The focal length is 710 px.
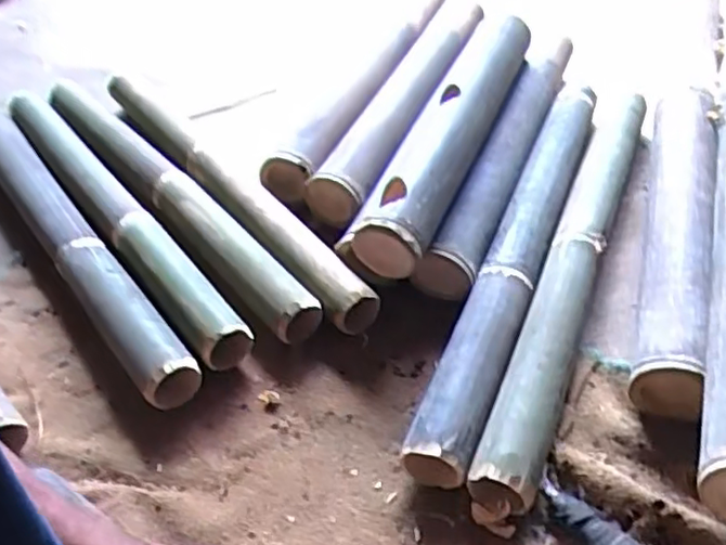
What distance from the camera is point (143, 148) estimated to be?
95.5cm

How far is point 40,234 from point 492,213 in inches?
21.60

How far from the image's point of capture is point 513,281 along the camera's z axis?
29.57 inches

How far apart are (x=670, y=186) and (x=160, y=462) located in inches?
24.70

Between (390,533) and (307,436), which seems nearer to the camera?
(390,533)

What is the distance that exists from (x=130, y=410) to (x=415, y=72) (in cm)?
61.7

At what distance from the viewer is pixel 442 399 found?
655mm

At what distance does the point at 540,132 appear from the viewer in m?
0.928

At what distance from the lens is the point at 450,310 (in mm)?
809

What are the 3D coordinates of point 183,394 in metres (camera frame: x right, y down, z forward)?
(-0.178, 0.121, 0.702)

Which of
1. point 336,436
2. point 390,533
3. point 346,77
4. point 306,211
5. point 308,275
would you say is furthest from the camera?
point 346,77

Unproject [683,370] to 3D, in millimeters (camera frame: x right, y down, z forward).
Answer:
(287, 87, 636)

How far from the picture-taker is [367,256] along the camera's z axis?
741 mm

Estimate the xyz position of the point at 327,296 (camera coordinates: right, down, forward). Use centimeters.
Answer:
(-3.8, 2.6, 76.0)

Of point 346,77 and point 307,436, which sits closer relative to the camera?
point 307,436

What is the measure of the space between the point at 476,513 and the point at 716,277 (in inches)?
12.36

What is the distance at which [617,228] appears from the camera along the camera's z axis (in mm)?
853

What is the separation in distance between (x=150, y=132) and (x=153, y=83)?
106mm

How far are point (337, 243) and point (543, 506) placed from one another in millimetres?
357

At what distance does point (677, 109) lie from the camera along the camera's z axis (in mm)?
957

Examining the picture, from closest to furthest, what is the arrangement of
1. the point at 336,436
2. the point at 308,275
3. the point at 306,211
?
the point at 336,436, the point at 308,275, the point at 306,211

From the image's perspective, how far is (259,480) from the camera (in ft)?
2.194
